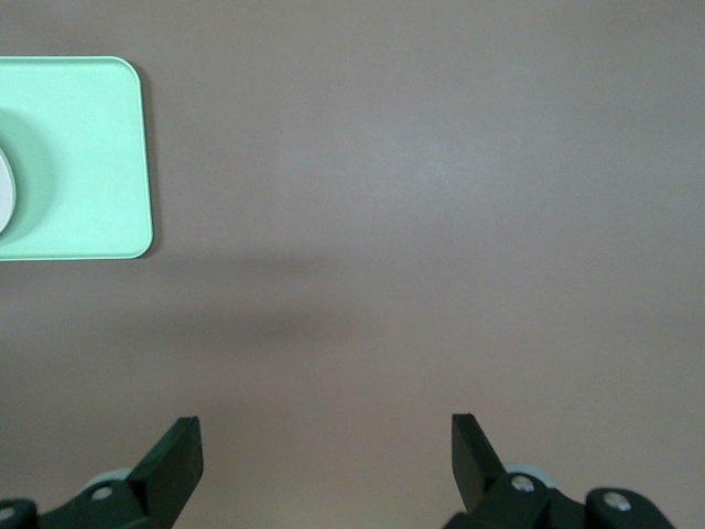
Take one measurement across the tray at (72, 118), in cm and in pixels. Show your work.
Real size ≈ 26.8 cm
Edges: (76, 57), (76, 258)
Size in the image = 258 - 57 = 201 px
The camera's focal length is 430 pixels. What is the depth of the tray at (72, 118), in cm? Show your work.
Distance from the camera = focal length * real size / size in the image = 430 * 26.8 / 201 = 57.3 cm
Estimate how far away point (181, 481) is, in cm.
13.1
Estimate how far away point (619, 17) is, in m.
0.558
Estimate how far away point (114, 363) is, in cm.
62.3
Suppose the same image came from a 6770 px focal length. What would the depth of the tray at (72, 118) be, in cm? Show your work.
Distance from the camera = focal length * real size / size in the image = 6770 * 26.8 / 201 = 902.7 cm
